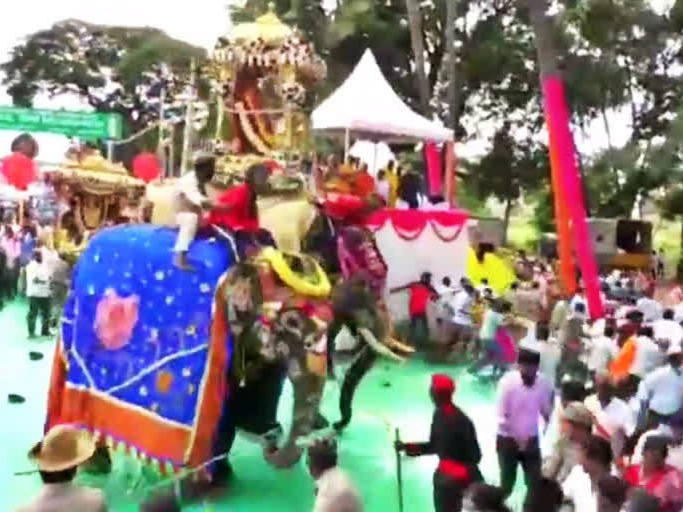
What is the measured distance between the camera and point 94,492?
12.8 feet

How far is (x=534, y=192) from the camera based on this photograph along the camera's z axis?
2934 cm

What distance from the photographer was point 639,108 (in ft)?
92.8

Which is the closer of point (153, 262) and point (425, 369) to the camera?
point (153, 262)

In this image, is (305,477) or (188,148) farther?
(188,148)

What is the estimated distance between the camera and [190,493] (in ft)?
24.4

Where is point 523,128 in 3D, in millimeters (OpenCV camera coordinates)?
(4242, -2971, 29015)

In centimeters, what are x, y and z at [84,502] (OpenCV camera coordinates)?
(-78, 75, 381)

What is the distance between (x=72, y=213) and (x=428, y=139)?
5470mm

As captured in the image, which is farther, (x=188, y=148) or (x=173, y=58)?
(x=173, y=58)

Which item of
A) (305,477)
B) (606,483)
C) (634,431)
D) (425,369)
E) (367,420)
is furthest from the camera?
(425,369)

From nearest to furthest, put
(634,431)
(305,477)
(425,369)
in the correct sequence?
(634,431) < (305,477) < (425,369)

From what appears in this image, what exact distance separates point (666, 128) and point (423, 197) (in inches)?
458

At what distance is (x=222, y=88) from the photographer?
1174 cm

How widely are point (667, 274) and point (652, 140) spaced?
3329 mm

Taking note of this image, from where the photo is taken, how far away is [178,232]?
7699 mm

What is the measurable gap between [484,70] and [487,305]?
584 inches

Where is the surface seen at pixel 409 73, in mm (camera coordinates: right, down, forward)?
(1544, -4143, 28286)

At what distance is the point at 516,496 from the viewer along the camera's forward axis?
748 cm

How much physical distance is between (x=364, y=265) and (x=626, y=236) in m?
16.8

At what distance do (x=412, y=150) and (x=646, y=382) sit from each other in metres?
20.2

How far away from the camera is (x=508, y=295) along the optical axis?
51.4 feet

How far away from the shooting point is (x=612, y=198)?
27.5 m
